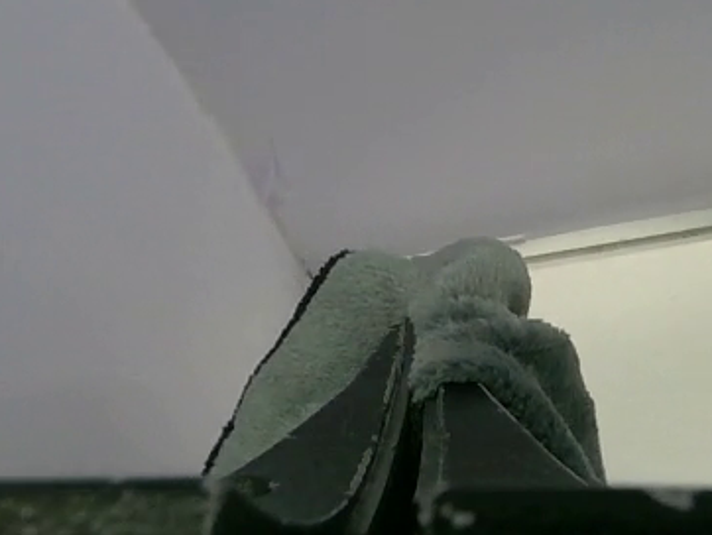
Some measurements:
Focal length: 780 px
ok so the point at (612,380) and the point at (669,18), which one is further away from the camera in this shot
point at (612,380)
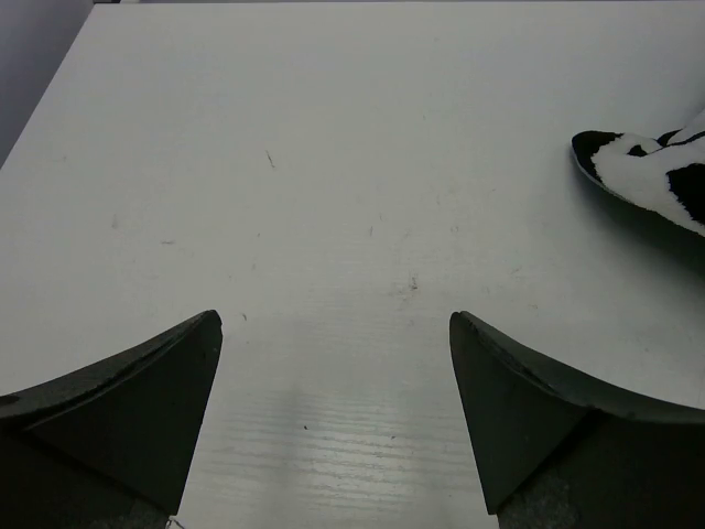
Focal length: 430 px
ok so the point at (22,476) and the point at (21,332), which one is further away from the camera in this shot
point at (21,332)
